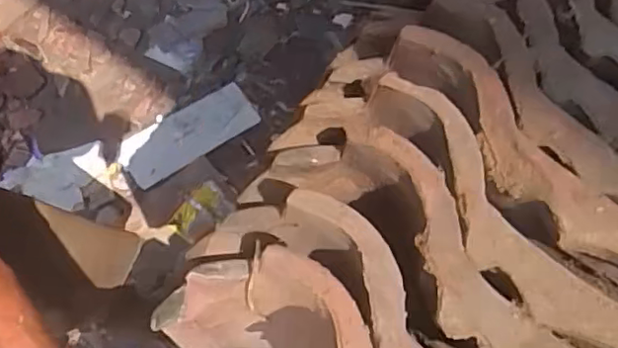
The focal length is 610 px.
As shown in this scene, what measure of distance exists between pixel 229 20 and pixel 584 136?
124.7 cm

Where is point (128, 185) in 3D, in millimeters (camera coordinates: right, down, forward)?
(-376, 24, 1281)

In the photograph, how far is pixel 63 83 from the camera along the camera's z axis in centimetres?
138.0

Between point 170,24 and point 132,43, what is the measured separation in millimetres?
97

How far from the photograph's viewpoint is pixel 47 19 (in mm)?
1425

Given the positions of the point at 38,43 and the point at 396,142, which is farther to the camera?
the point at 38,43

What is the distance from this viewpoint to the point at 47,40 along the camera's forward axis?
1.43m

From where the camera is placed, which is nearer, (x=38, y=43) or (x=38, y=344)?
(x=38, y=344)

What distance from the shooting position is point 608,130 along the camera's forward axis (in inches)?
11.52

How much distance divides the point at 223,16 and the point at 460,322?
4.293 feet

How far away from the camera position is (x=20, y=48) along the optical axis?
1.40 m

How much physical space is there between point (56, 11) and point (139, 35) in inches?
8.08

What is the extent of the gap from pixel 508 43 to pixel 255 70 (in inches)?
44.48

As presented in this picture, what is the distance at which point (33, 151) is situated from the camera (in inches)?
50.74

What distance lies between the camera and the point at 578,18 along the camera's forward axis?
332 mm

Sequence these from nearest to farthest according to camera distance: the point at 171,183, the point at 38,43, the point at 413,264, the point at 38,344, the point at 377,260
the point at 377,260, the point at 413,264, the point at 38,344, the point at 171,183, the point at 38,43

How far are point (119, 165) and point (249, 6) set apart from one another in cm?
49.1

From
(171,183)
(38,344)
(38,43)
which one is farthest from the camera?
(38,43)

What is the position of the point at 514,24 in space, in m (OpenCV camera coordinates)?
(0.105, -0.076, 0.312)

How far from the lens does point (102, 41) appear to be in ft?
4.69

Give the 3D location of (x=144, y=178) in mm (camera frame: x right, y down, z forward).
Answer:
(-345, 9, 1285)

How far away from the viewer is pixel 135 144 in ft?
4.31
